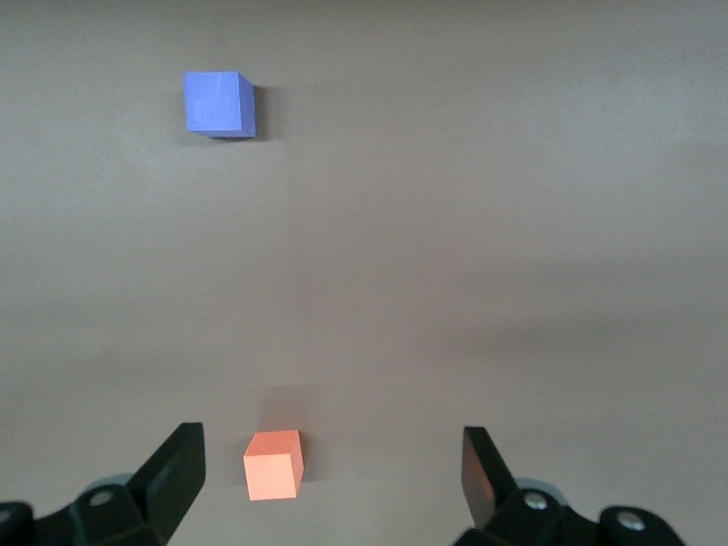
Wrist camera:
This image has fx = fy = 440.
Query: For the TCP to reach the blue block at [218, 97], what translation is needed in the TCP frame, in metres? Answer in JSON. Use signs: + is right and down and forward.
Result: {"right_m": -0.144, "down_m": -0.213, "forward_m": 0.333}
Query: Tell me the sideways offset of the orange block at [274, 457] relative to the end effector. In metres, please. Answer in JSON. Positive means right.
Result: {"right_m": -0.102}
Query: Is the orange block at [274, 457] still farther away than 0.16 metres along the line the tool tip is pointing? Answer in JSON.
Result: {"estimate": true}
